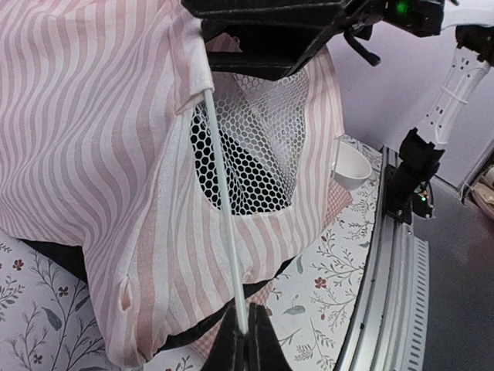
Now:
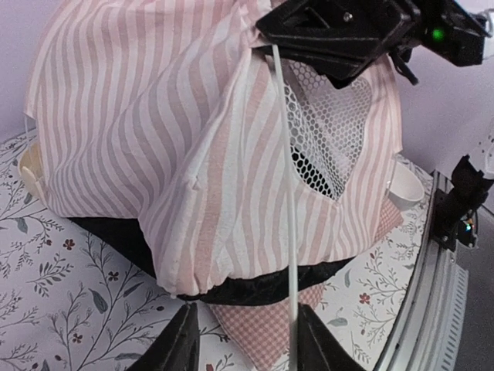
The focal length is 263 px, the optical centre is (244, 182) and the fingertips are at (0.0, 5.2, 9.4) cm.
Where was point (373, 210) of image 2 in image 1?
[323, 196]
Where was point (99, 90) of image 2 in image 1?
[26, 110]
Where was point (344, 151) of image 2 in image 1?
[285, 138]
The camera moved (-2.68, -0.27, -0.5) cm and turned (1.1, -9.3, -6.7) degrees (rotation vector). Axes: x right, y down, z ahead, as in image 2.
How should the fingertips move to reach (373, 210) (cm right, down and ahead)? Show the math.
In image 1: (323, 196)
Lens distortion: too large to triangulate
Depth by eye ≈ 30.4 cm
Right of the camera ≈ 16.3 cm
Down from the camera ≈ 3.6 cm
Offset = (right, down, depth) - fingertips = (16.3, 3.6, 30.4) - (0.0, 5.2, 9.4) = (16.3, -1.6, 21.0) cm
Would closing now pinch that exact spot? no
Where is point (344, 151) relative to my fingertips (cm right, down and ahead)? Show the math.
In image 1: (285, 138)
Lens distortion: too large to triangulate
Depth by eye ≈ 28.6 cm
Right of the camera ≈ 11.4 cm
Down from the camera ≈ -3.6 cm
Offset = (right, down, depth) - fingertips = (11.4, -3.6, 28.6) - (0.0, 5.2, 9.4) = (11.4, -8.8, 19.2) cm
Would closing now pinch that exact spot? no
